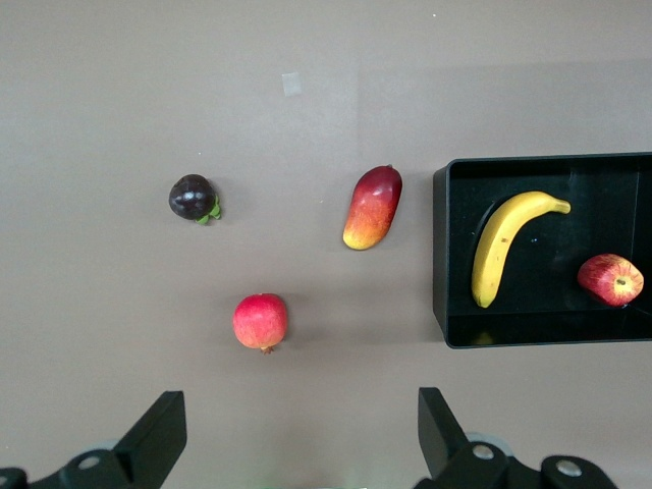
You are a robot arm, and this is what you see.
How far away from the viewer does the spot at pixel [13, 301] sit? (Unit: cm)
About 59.9 centimetres

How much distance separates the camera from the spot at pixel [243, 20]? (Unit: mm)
About 530 millimetres

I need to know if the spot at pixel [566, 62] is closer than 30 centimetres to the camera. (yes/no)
No

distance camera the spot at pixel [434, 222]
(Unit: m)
About 0.574 metres

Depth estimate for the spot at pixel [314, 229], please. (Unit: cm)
About 58.0 centimetres

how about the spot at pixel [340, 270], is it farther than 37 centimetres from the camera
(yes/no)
Yes

